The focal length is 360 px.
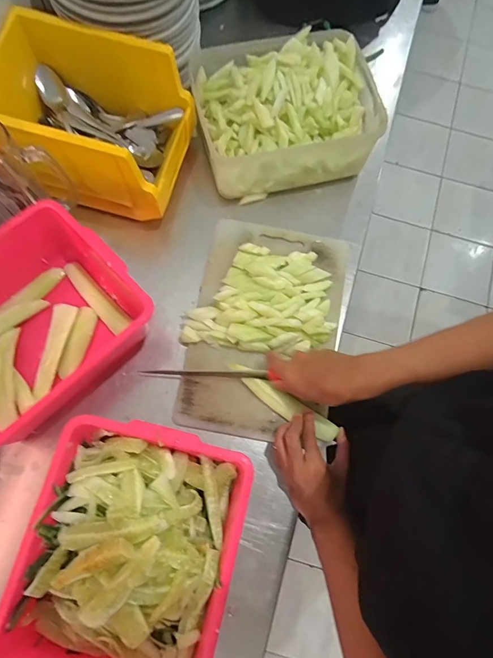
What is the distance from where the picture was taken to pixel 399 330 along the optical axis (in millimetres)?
1582

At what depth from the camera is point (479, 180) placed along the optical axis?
1877mm

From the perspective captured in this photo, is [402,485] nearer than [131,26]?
Yes

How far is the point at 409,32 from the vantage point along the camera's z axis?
2.805 feet

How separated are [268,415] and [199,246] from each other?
1.000ft

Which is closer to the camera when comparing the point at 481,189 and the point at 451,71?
the point at 481,189

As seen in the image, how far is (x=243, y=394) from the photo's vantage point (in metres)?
0.53

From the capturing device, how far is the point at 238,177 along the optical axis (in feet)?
2.08

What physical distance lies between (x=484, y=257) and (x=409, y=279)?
0.42m

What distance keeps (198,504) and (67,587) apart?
17.0 cm

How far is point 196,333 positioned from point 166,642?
1.327ft

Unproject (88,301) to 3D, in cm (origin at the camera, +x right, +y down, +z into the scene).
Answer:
(-24.7, -3.9, 56.8)

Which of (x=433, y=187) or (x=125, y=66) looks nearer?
(x=125, y=66)

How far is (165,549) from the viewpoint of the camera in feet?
1.25

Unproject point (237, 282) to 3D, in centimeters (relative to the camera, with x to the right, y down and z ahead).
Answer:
(-1.5, -7.0, 58.6)

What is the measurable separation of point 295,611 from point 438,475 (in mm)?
1273

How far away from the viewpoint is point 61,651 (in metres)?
0.38

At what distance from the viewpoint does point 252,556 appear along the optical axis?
0.46 metres

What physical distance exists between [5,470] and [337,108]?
0.76m

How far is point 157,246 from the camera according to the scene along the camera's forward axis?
24.50 inches

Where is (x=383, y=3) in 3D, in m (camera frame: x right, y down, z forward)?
(0.276, -0.645, 0.807)

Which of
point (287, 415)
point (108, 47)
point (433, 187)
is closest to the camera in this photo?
point (287, 415)

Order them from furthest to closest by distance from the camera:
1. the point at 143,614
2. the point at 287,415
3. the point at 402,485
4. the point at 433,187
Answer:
the point at 433,187 → the point at 287,415 → the point at 143,614 → the point at 402,485
